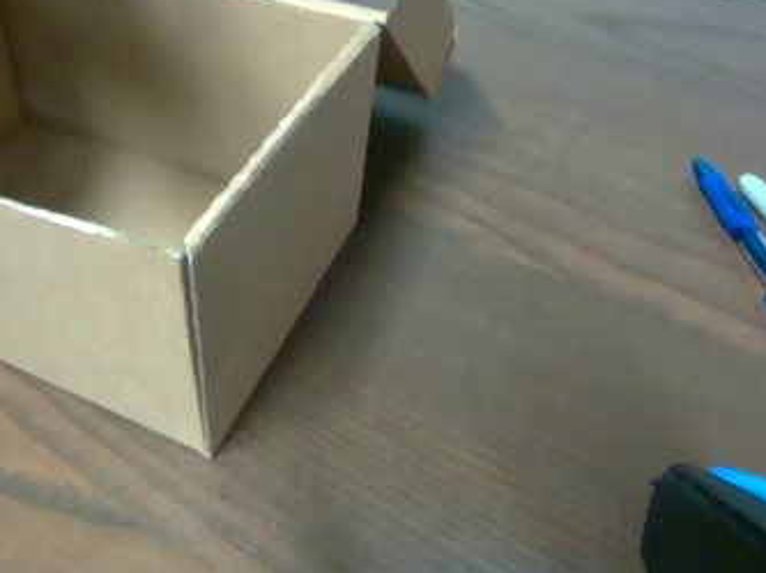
Which way do you shift the gripper sideways to narrow the gap between it and the box at (60, 162)? Left
If the gripper moves 11cm straight forward, do its fingertips undershoot the position level with the box at (60, 162)? Yes
